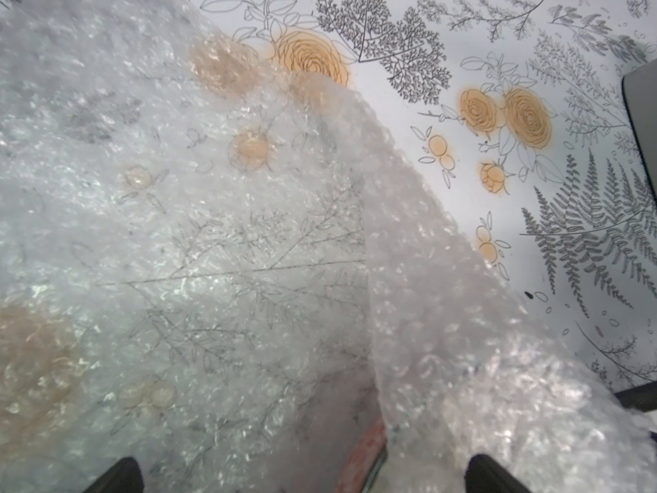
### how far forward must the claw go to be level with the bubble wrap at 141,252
0.053 metres

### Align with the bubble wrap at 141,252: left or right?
left

